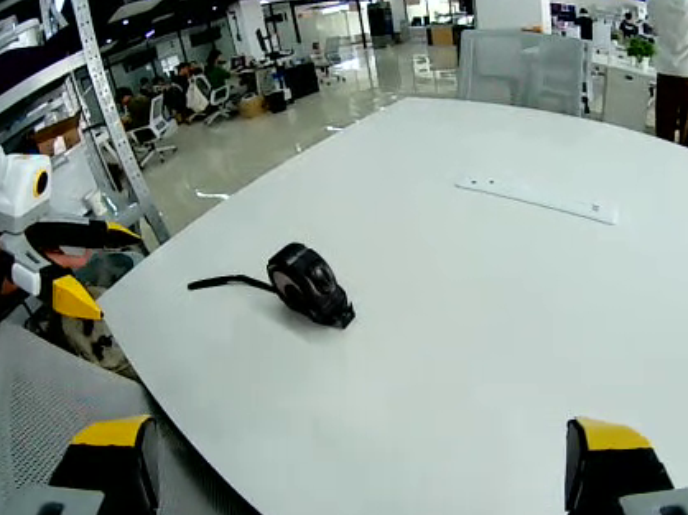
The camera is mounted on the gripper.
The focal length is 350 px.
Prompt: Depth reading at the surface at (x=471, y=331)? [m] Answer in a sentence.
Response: The range from the camera to the surface at (x=471, y=331) is 0.360 metres.

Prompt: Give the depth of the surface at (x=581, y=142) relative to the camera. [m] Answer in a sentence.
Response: Measured from the camera, the surface at (x=581, y=142) is 0.696 metres away.

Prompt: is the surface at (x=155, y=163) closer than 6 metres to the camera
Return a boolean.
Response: true

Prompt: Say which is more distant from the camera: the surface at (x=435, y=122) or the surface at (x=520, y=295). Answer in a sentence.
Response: In terms of distance to the camera, between the surface at (x=435, y=122) and the surface at (x=520, y=295) the larger belongs to the surface at (x=435, y=122).

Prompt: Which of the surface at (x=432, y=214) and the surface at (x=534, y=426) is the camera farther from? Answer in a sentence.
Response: Between the surface at (x=432, y=214) and the surface at (x=534, y=426), the object deeper in the scene is the surface at (x=432, y=214).

